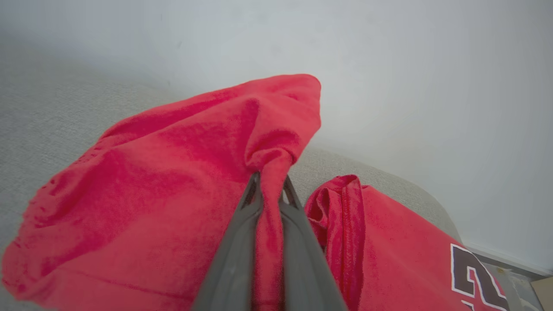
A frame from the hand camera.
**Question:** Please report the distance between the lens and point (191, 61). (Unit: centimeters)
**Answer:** 39.8 cm

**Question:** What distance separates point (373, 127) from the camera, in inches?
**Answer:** 16.3 in

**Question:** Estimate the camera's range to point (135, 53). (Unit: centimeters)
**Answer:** 40.8 cm

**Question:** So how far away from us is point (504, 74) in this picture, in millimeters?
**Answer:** 306 mm

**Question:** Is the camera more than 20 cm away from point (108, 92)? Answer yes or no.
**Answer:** Yes

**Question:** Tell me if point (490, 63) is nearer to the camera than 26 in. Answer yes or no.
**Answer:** Yes

